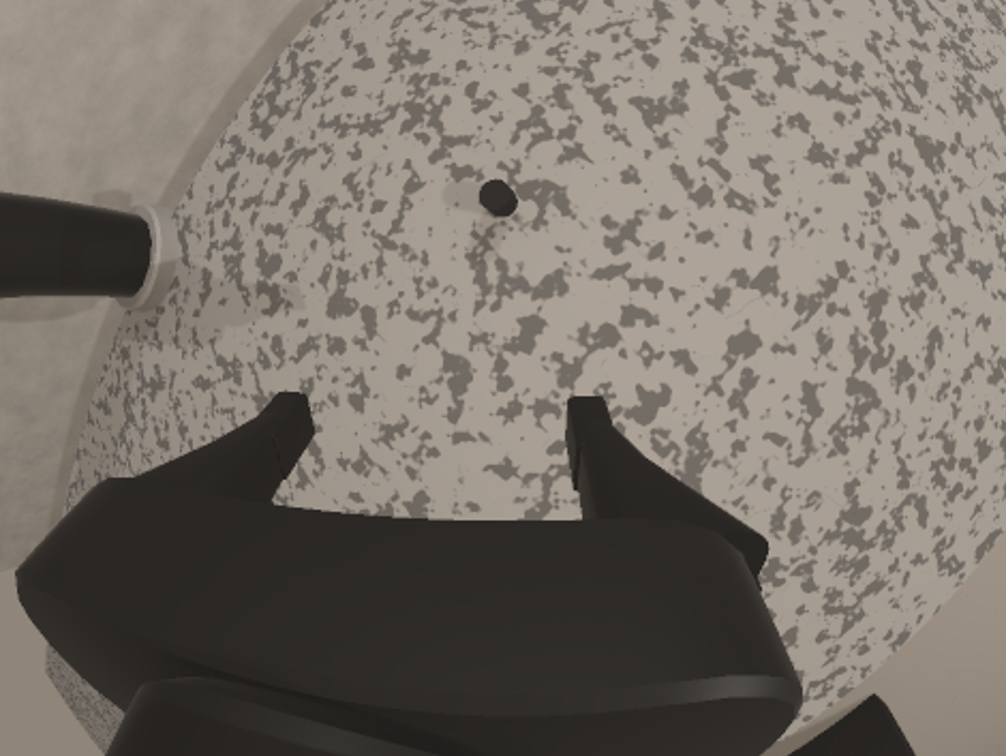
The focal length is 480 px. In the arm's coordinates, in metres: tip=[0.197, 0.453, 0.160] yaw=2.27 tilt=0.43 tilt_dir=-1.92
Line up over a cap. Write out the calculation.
Cap: at (497, 198)
Spot straight below the gripper: (527, 376)
Gap right in the picture ≈ -0.010 m
Gap up in the picture ≈ 0.089 m
Picture right, in the arm's axes = (cos(yaw), sin(yaw)) = (cos(2.27), sin(2.27)) = (-0.644, 0.765)
Picture up, in the arm's axes = (-sin(yaw), cos(yaw)) = (-0.765, -0.644)
Move = gap right * picture right + gap up * picture up = -0.010 * (-0.644, 0.765) + 0.089 * (-0.765, -0.644) = (-0.062, -0.065) m
Target = tip + move = (0.197, 0.453) + (-0.062, -0.065) = (0.135, 0.388) m
Length of the move = sqrt((-0.062)^2 + (-0.065)^2) = 0.090 m
Lined up before moving (within 0.02 m)? 0.090 >= 0.02, so no
